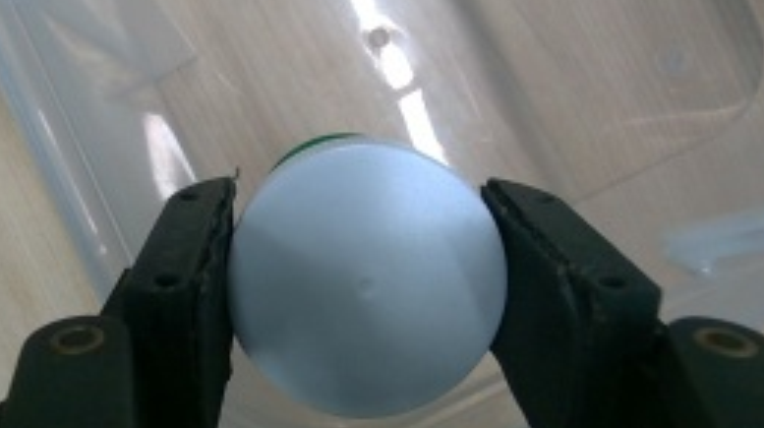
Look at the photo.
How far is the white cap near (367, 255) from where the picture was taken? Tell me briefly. 8.6 centimetres from the camera.
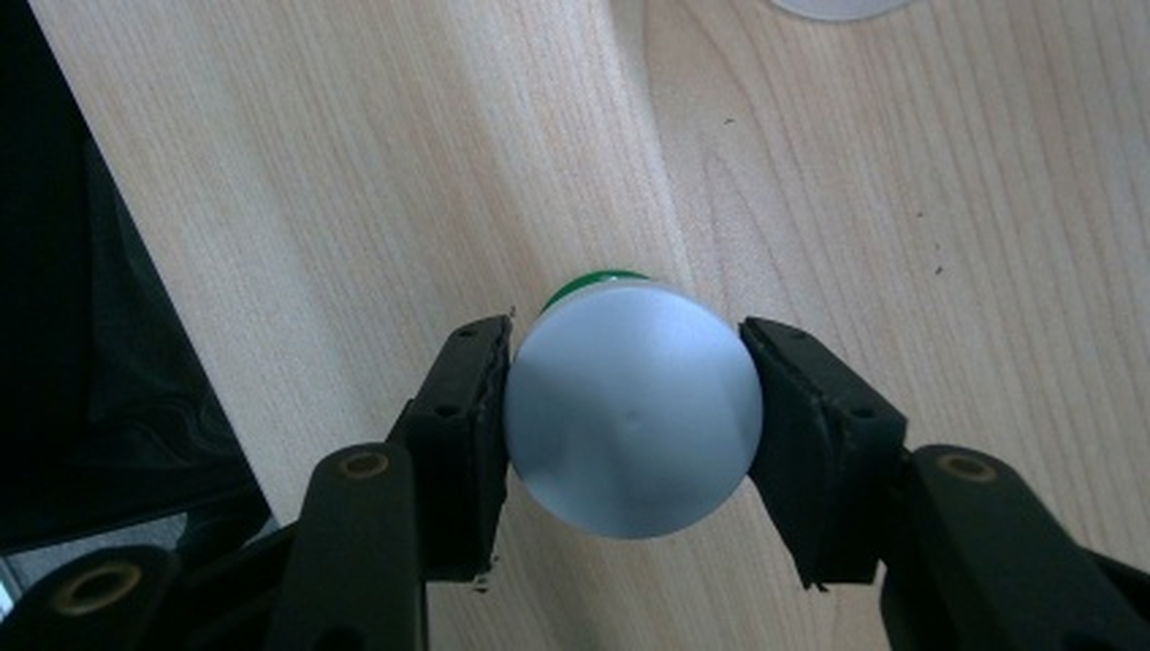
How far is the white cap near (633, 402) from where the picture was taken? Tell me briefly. 8.5 centimetres from the camera.
